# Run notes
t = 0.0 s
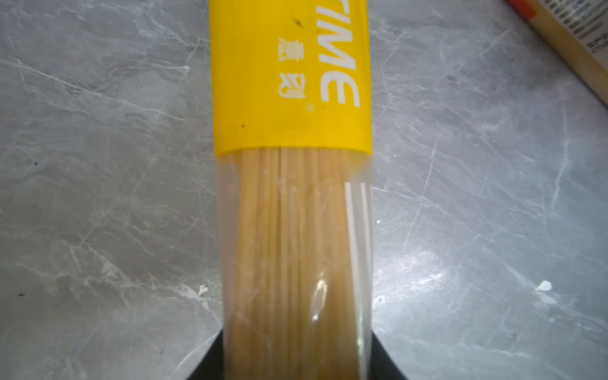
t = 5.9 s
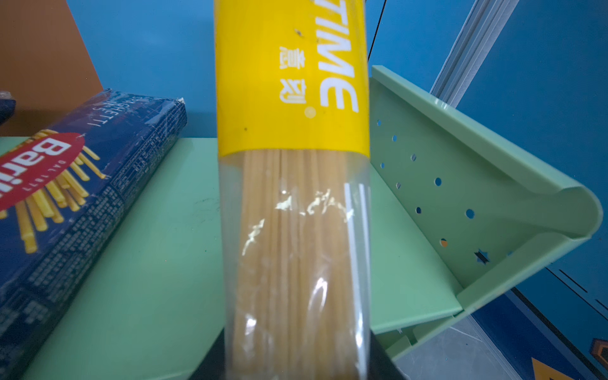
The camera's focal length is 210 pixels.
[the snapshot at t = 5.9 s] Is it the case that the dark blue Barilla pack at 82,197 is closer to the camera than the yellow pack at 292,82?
No.
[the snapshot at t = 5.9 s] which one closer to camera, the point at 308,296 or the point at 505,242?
The point at 308,296.
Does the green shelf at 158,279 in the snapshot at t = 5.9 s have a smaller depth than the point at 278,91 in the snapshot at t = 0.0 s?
No.
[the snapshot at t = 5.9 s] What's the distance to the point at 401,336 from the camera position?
19.5 cm.
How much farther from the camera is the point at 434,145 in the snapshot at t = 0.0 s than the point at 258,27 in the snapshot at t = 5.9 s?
8.5 cm.
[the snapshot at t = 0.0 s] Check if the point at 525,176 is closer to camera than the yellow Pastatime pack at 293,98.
No.
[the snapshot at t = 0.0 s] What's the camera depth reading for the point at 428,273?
15.5 cm.
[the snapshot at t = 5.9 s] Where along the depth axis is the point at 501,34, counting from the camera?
36.3 cm.
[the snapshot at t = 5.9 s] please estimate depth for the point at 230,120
7.1 cm.
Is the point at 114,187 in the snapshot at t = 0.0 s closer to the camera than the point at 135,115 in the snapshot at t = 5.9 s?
Yes.
